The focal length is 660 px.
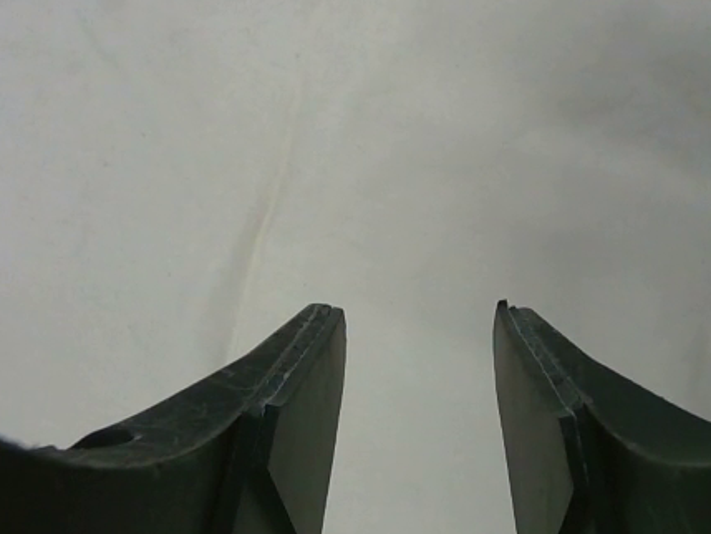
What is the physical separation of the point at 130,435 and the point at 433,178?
214 millimetres

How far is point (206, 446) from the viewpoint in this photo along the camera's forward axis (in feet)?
0.234

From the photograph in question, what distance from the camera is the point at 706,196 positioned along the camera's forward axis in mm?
252

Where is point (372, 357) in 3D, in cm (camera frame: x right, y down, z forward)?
(0.9, 4.2, 31.4)

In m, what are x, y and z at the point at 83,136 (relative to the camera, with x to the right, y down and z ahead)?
(-0.122, -0.059, 0.304)

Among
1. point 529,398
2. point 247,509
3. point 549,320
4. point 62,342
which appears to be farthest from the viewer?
point 62,342

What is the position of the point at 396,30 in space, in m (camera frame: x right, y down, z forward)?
(0.017, -0.095, 0.256)

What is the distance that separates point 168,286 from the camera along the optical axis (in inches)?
12.73

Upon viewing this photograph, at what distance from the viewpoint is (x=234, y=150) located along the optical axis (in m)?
0.290

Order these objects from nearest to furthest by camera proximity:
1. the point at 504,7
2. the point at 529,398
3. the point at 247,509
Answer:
the point at 247,509, the point at 529,398, the point at 504,7

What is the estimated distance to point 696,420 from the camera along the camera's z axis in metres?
0.076

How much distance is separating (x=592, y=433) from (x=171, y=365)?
292 millimetres

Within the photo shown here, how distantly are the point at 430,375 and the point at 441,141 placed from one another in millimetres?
112

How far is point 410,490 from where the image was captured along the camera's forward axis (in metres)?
0.338

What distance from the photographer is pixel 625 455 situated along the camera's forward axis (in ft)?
0.205

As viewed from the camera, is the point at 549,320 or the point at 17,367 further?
the point at 17,367

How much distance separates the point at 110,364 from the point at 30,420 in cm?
6.5

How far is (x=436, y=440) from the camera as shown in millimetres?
323

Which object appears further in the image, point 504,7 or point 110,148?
point 110,148

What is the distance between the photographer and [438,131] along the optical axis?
0.267 m

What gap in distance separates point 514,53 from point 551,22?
0.018m

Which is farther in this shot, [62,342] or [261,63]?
[62,342]

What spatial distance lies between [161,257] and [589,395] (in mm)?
263
